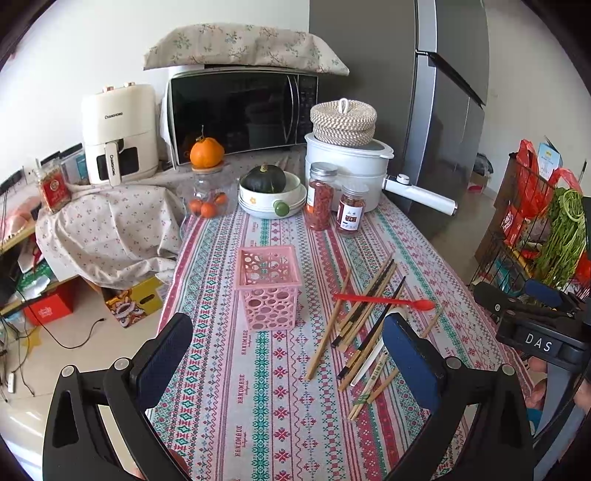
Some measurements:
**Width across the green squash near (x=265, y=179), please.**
about 10.2 cm

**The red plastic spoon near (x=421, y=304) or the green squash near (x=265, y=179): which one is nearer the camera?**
the red plastic spoon

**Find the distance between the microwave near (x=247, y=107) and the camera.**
about 53.5 cm

